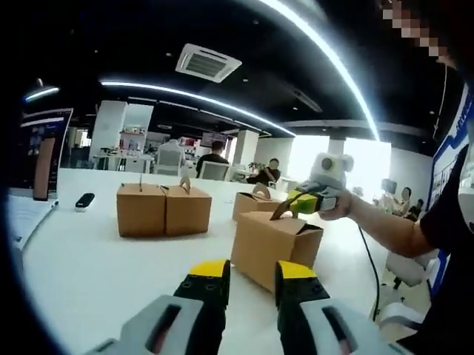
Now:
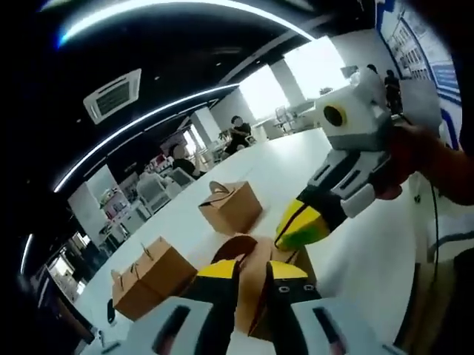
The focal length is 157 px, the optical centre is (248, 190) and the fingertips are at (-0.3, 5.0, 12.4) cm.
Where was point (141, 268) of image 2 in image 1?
[170, 191]
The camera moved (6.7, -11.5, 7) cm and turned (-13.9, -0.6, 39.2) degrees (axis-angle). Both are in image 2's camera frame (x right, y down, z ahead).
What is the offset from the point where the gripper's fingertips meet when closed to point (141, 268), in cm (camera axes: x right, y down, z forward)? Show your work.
Match in image 1: (170, 191)
Lens distortion: too large to triangulate
Depth: about 21.6 cm
Right of the camera: about -20.2 cm
Down from the camera: about 14.9 cm
Offset = (right, down, depth) - fingertips = (-20.2, 14.9, 21.6) - (-0.3, 5.0, 12.4) = (-19.9, 9.9, 9.2) cm
Between the fingers? no
